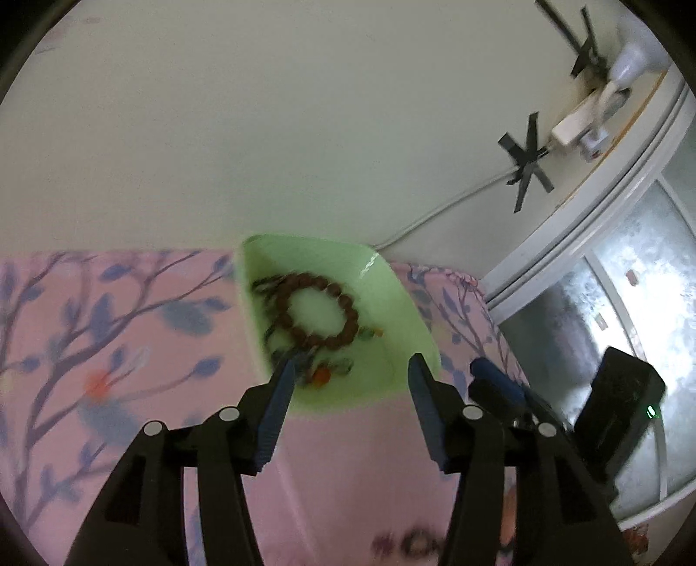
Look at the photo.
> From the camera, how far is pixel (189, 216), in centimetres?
Its depth is about 19.6 centimetres.
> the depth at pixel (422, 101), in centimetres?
Maybe 17.4 centimetres.
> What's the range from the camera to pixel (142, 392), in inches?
Around 5.7 inches.
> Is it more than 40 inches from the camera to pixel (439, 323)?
No.
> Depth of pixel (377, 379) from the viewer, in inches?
Its depth is about 10.4 inches.
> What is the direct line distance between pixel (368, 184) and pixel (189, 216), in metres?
Best guess: 0.169 metres.
